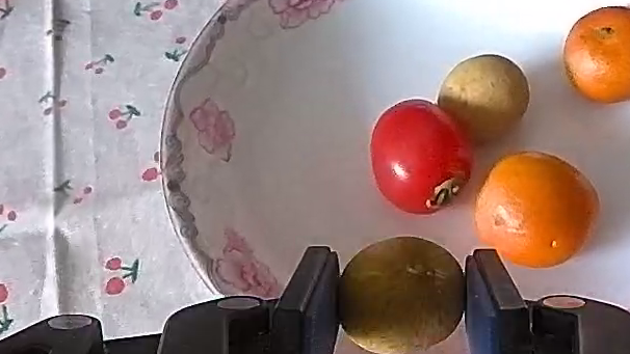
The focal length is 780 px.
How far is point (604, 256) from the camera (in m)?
0.22
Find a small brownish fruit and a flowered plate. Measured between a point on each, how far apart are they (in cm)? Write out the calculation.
Small brownish fruit: at (484, 98), depth ~ 23.9 cm
Flowered plate: at (203, 137), depth ~ 23.6 cm
Difference in the image plane ~ 8.8 cm
Depth difference = 23.9 - 23.6 = 0.3 cm
Straight-line distance = sqrt(difference in the image plane**2 + depth difference**2) = sqrt(8.8**2 + 0.3**2) = 8.8 cm
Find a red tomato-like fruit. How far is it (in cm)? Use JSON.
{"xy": [420, 155], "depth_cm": 22.4}
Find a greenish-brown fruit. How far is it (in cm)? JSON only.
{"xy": [400, 295], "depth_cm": 14.0}
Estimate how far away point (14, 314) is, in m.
0.22
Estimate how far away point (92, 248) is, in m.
0.24
